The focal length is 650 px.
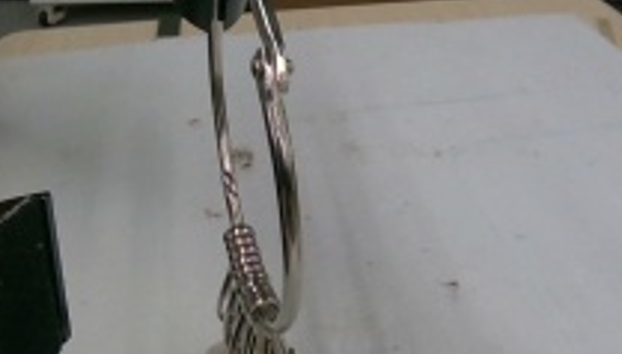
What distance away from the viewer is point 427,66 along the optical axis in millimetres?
516

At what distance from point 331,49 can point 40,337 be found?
18.59 inches

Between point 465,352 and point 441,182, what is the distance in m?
0.13

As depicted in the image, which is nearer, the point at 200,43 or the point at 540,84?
the point at 540,84

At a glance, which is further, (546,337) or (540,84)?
(540,84)

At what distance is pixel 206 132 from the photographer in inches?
16.95

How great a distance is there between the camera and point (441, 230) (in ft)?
1.18

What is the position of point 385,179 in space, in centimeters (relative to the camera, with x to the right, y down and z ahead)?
(4.5, 0.2, 39.5)

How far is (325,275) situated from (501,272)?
91 mm

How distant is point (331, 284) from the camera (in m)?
0.32

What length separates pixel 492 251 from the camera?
1.137ft

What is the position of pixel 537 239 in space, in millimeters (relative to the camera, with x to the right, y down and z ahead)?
(124, 34, 355)

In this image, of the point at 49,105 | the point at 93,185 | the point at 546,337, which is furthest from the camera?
the point at 49,105

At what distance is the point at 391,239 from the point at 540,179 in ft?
0.37

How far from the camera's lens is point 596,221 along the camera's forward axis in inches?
14.52

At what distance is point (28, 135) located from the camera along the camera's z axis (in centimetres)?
42.1

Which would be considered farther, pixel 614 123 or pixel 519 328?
pixel 614 123

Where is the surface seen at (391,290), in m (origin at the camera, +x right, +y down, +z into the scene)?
(0.040, 0.056, 0.321)

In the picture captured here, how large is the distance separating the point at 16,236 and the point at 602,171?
0.40 m

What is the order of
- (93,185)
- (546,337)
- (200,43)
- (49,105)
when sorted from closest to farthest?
(546,337) → (93,185) → (49,105) → (200,43)

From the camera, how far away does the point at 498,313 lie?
311mm

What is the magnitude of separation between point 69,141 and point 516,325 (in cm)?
29.3

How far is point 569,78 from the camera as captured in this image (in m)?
0.51
